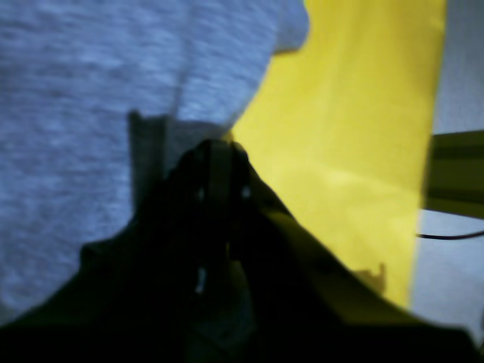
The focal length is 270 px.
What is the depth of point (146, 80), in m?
0.090
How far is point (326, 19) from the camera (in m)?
0.116
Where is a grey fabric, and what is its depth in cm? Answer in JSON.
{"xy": [37, 100], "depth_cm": 8.2}
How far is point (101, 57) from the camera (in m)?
0.085
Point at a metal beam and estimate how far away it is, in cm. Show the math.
Location: (480, 171)
Endpoints: (477, 131), (477, 217)
Span in pixels = 217 - 131 = 86 px
Real span ≈ 6.2 cm
Depth = focal length · real span / span in pixels = 270 · 6.2 / 86 = 19.5 cm
